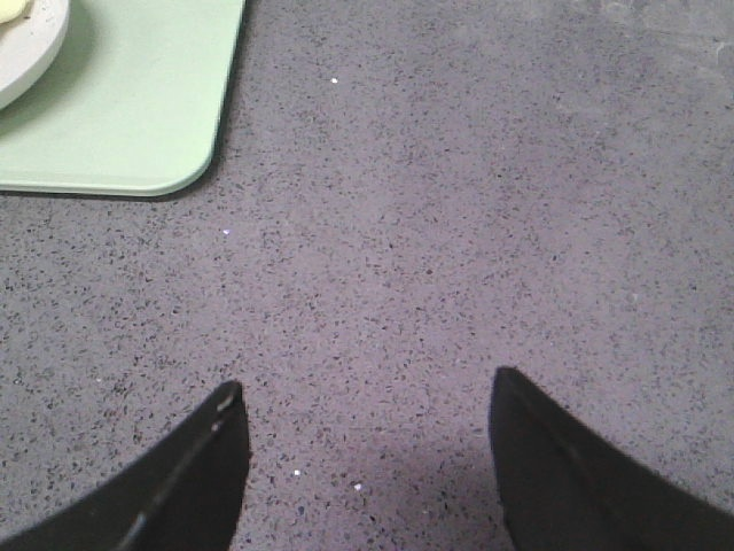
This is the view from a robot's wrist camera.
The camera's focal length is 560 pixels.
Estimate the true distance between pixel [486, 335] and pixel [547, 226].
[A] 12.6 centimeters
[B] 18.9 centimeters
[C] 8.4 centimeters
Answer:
C
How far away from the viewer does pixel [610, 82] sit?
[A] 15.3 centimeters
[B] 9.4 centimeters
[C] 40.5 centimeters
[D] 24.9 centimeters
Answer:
C
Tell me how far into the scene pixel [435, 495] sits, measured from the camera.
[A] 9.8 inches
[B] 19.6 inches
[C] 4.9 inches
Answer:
A
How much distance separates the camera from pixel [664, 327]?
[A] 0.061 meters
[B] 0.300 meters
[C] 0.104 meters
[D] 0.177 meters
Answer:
B
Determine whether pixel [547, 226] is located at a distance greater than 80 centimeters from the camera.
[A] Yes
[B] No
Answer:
B
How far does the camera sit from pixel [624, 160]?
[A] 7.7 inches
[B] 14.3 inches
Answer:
B
